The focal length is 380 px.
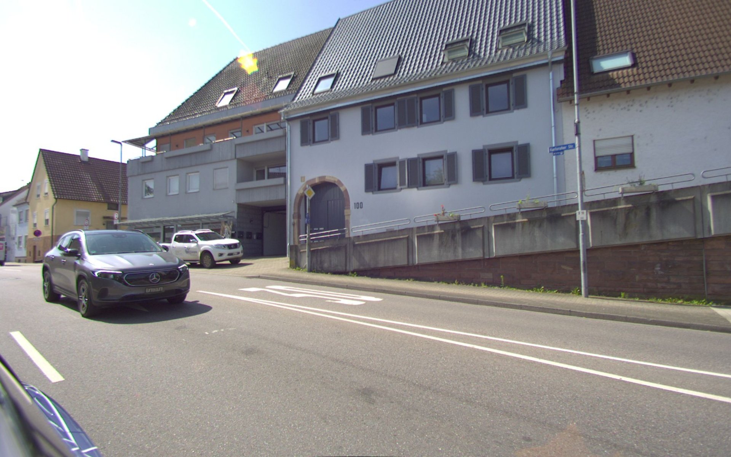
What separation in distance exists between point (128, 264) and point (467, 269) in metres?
9.16

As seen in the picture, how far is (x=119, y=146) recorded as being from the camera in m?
26.7

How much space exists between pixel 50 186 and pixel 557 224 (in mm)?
39538

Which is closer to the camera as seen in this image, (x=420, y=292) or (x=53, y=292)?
(x=53, y=292)

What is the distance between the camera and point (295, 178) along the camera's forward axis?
66.7 ft

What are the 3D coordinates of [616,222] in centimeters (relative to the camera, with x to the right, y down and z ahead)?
(670, -11, 991)

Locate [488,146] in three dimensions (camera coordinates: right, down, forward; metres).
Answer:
(5.35, -3.28, 15.80)

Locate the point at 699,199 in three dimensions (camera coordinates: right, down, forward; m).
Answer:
(8.16, -0.65, 9.14)

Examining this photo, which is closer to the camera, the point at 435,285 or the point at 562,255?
the point at 562,255

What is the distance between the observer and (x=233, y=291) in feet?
34.4

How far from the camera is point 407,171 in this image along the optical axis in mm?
17286

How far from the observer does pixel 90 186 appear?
3594 cm

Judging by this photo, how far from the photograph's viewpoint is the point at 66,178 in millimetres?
34722

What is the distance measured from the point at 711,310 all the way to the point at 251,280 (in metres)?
12.9

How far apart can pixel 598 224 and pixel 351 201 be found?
1091cm

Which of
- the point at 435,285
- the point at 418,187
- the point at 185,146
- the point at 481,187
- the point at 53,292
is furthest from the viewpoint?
the point at 185,146

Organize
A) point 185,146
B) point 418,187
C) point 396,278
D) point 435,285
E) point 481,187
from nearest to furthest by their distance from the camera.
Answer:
point 435,285
point 396,278
point 481,187
point 418,187
point 185,146

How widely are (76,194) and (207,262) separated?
83.7 feet

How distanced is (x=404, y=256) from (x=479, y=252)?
2.48 meters

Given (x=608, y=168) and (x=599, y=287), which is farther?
(x=608, y=168)

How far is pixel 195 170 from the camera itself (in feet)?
79.1

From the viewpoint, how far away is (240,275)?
49.3 feet

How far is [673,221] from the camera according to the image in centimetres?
934
